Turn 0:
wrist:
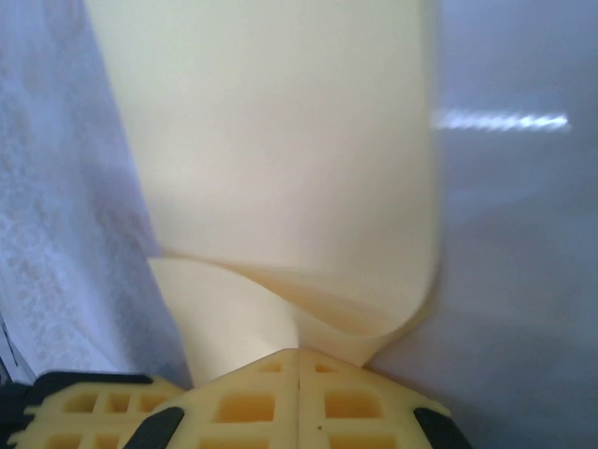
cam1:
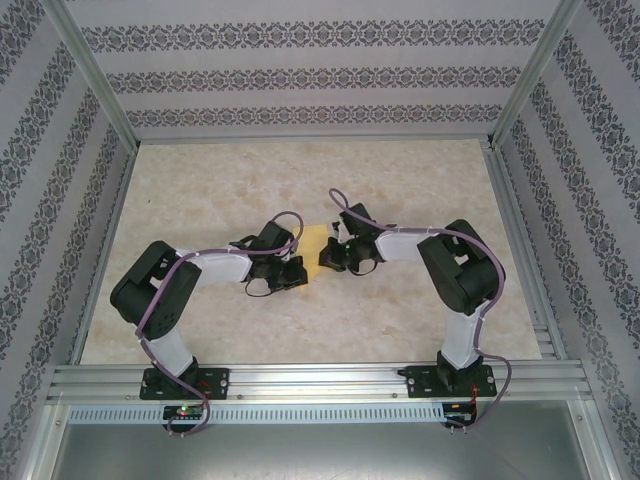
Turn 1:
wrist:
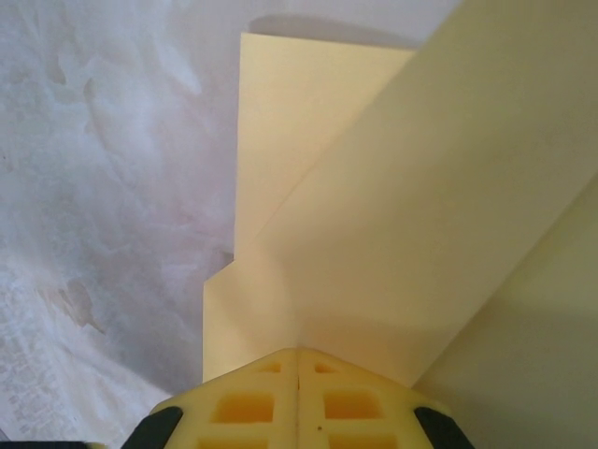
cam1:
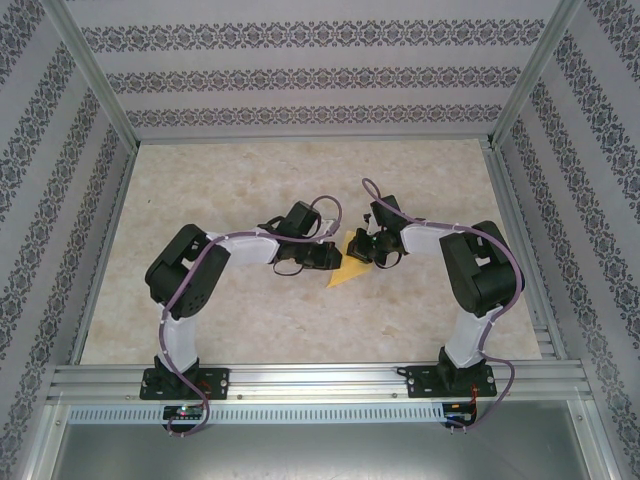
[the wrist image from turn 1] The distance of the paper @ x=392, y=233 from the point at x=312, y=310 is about 2.8 centimetres.
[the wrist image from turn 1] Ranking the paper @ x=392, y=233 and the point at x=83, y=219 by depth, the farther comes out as the point at x=83, y=219.
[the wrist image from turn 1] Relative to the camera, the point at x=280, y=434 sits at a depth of 5.6 centimetres.
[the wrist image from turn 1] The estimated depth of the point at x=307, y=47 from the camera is 6.6 centimetres.
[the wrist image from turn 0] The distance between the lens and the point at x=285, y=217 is 8.3 centimetres.
